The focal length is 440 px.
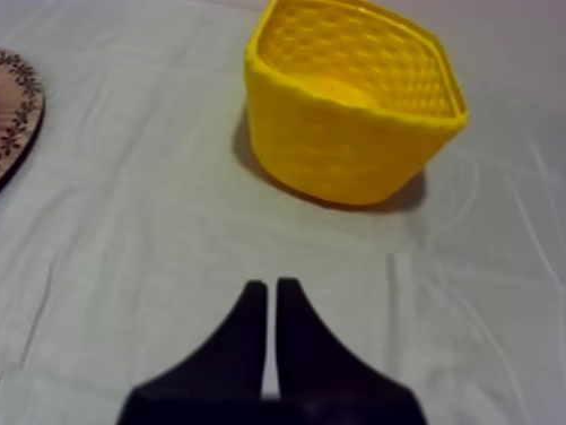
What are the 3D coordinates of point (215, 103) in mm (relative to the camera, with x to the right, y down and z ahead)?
(-67, -108, 425)

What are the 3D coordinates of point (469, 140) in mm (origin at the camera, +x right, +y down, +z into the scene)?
(224, -87, 491)

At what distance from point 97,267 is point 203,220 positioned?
8.8 cm

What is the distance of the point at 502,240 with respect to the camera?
38.8 cm

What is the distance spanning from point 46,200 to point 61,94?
14.4 cm

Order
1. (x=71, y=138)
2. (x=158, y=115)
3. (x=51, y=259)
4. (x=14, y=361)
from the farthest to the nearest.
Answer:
(x=158, y=115), (x=71, y=138), (x=51, y=259), (x=14, y=361)

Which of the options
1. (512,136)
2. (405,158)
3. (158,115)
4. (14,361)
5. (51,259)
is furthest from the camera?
(512,136)

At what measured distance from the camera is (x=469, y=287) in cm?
34.1

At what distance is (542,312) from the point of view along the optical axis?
0.339 metres

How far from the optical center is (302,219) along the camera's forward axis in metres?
0.349

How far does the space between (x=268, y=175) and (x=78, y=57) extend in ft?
0.890

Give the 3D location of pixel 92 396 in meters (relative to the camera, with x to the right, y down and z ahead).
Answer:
(-0.112, 0.107, 0.223)

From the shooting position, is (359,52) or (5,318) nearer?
(5,318)

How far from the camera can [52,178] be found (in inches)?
12.63

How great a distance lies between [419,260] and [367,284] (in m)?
0.058

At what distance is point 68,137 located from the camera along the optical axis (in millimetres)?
354

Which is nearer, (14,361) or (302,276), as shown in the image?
(14,361)

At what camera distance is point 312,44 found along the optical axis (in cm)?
46.1

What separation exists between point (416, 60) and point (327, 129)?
20.7cm

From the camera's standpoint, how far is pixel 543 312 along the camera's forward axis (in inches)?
13.37

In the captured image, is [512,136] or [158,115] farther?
[512,136]

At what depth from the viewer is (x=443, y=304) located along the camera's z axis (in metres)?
0.324

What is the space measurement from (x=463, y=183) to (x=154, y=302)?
328mm
